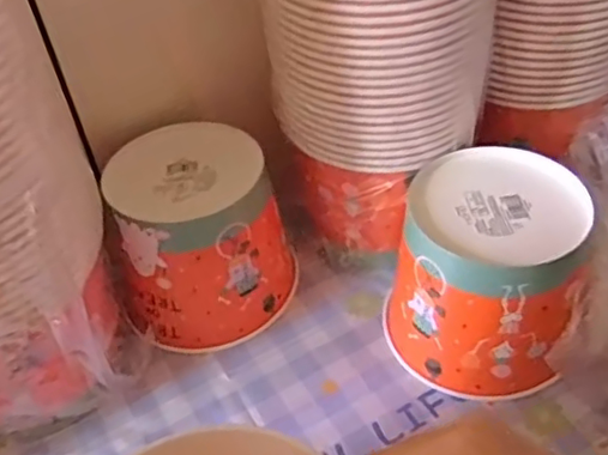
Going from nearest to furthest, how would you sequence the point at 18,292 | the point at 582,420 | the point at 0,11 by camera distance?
1. the point at 0,11
2. the point at 18,292
3. the point at 582,420

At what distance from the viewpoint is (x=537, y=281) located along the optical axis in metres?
0.454

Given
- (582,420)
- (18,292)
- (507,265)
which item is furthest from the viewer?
(582,420)

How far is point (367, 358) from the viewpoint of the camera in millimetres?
563

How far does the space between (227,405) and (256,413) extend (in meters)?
0.026

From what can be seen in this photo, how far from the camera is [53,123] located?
0.426 m

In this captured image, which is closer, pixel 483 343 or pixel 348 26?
pixel 348 26

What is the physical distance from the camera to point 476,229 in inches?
19.17

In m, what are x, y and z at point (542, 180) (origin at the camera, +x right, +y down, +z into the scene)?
(0.180, -0.036, 0.508)

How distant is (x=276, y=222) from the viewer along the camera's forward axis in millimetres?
573

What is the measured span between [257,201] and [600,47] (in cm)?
30.4

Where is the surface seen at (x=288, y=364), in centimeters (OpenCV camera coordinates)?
(-1.3, 11.5, 56.5)

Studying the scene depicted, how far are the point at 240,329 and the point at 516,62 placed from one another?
31.8cm

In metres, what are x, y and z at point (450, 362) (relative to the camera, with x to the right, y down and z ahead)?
(0.112, 0.103, 0.515)

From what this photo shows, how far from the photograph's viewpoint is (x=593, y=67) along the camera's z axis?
0.558 metres

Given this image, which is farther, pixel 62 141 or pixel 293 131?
pixel 293 131

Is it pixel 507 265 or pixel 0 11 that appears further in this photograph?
pixel 507 265

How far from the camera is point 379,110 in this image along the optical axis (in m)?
0.482

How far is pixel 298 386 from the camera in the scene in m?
0.549

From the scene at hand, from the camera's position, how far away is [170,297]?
0.546m

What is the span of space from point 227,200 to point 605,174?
330 millimetres

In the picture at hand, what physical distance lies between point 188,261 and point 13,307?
0.140 m

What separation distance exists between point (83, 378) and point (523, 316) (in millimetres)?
317
